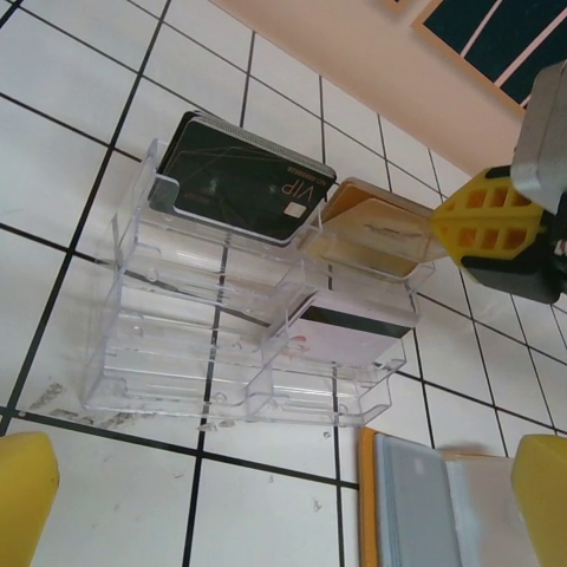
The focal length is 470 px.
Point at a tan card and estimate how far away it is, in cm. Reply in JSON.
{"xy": [370, 230], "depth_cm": 28.4}
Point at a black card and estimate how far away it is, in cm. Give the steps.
Location: (240, 177)
Opposite edges: (222, 228), (262, 138)
Size in pixels = sqrt((262 - 222)^2 + (228 - 138)^2) = 98 px
True size: about 5.1 cm
Distance from the camera = focal length * true size / size in pixels = 470 * 5.1 / 98 = 24.5 cm
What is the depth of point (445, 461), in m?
0.353
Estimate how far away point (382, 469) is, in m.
0.314
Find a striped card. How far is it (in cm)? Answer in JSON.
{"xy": [346, 337], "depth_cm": 30.0}
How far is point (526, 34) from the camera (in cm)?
58.1
